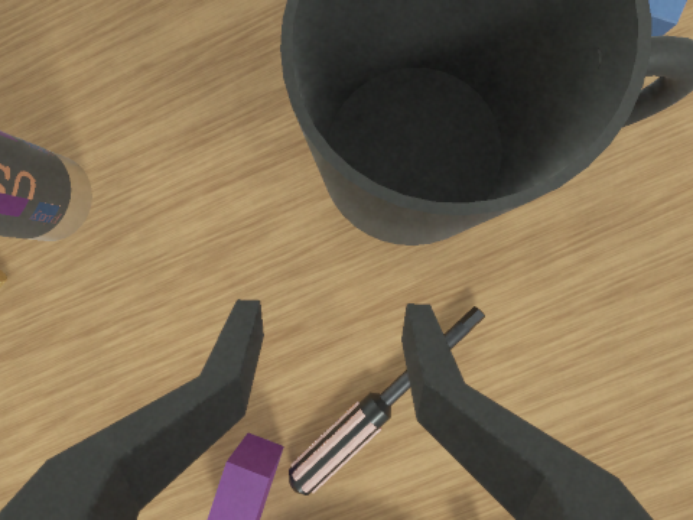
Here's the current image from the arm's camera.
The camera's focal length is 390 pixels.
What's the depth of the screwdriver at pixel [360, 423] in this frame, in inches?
6.9 in
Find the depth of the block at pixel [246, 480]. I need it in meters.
0.161 m
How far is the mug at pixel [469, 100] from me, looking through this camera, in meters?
0.190 m
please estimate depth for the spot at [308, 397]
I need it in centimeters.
19.1 cm
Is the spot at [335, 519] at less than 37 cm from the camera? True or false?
true
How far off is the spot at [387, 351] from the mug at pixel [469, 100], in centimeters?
12.6 cm
